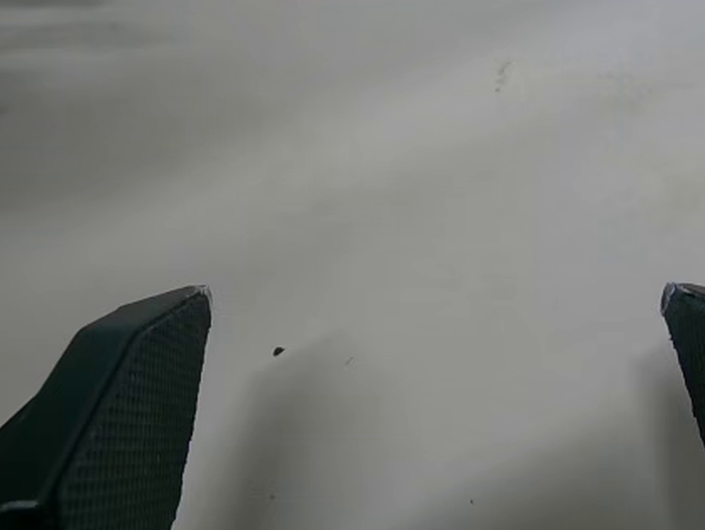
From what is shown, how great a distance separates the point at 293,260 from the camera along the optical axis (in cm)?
15.6

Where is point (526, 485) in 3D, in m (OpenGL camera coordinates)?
(0.030, -0.038, -0.113)

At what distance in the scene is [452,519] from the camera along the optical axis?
0.11 m

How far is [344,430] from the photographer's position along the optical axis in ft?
0.41

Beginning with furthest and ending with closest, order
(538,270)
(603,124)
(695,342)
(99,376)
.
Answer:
1. (603,124)
2. (538,270)
3. (695,342)
4. (99,376)

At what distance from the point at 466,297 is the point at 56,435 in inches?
3.80

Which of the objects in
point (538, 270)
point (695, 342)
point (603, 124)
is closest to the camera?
point (695, 342)

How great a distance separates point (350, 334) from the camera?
0.14 meters

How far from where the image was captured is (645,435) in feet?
0.38

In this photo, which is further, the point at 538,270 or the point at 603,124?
the point at 603,124

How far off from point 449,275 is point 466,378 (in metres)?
0.03

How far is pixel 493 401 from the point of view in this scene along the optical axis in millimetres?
126

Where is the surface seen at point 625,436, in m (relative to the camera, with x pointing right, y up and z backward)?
(0.048, -0.030, -0.117)

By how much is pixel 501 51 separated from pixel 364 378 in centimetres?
13.6

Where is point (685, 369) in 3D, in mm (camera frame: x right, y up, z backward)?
(49, -15, -95)

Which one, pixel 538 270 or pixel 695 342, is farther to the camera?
pixel 538 270

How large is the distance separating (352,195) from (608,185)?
0.07 metres

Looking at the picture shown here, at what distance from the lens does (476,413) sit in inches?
4.90

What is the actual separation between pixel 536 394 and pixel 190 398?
0.07 metres

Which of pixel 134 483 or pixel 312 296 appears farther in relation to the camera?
pixel 312 296

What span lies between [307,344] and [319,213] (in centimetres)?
4.1

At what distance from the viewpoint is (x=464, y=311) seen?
0.14 m

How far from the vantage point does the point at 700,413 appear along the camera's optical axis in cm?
9.0
